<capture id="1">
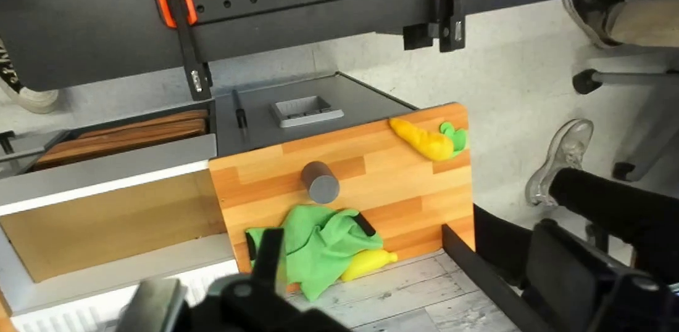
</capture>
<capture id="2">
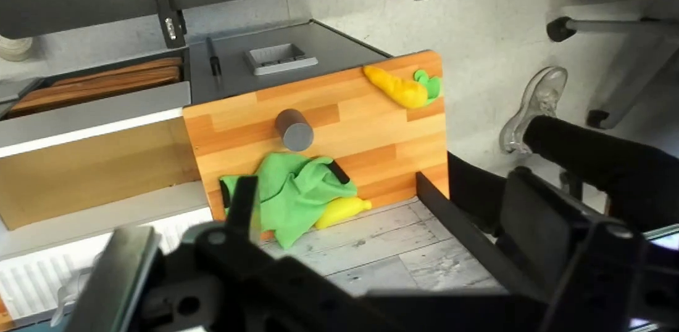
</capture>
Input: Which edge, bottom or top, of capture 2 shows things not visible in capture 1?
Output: bottom
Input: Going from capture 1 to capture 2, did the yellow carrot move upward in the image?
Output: yes
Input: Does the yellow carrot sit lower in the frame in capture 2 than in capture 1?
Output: no
